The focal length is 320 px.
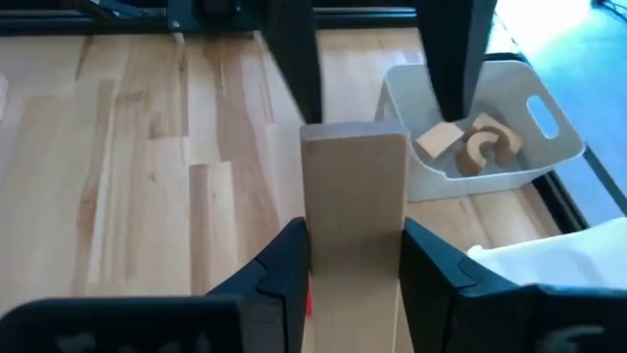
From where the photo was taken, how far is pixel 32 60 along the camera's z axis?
15.42 inches

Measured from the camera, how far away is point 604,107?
2.004 m

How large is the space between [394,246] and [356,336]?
46 millimetres

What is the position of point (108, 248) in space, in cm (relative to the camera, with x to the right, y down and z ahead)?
(-19.9, 6.7, 29.7)

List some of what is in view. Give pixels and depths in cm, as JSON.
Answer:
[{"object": "plain wood slab", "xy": [354, 212], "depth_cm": 9.4}]

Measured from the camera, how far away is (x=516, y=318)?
0.153 ft

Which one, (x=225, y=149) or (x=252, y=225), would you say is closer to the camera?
(x=252, y=225)

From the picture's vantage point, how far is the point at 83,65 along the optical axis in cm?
39.9

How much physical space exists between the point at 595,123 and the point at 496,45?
1912 millimetres

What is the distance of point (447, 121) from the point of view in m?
0.135

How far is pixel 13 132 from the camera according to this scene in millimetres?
340

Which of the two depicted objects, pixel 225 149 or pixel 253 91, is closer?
pixel 225 149

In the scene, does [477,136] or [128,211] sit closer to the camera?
[128,211]

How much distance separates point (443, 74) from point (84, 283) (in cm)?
32.9

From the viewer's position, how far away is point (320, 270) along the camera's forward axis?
0.102 metres

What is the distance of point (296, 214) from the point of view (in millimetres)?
341

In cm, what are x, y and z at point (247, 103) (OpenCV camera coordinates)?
(-9.3, -9.5, 40.5)

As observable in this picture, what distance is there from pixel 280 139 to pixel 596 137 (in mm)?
2223
